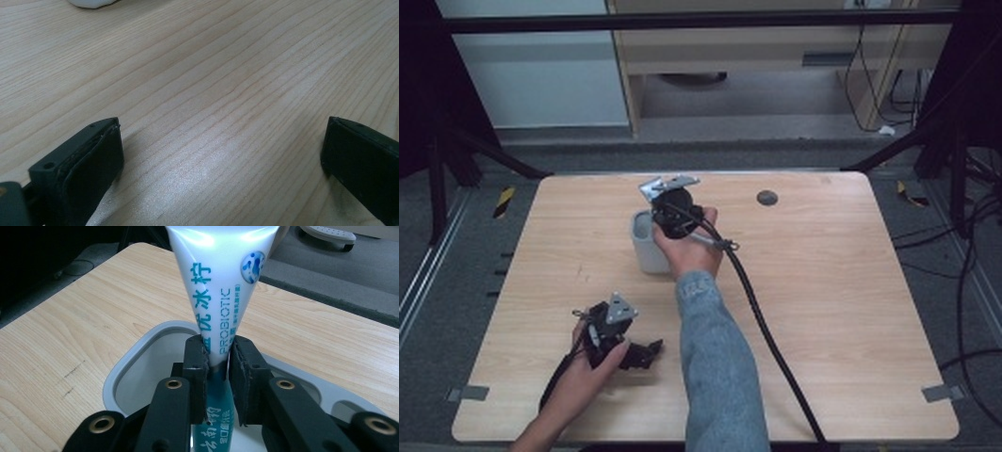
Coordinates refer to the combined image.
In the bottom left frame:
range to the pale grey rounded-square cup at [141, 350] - 136 millimeters
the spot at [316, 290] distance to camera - 1201 millimeters
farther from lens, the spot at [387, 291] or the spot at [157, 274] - the spot at [387, 291]
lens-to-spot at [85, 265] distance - 1428 millimeters
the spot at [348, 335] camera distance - 277 millimeters
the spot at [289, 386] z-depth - 72 millimeters
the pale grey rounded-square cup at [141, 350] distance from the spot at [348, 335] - 281 millimeters
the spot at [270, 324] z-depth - 291 millimeters
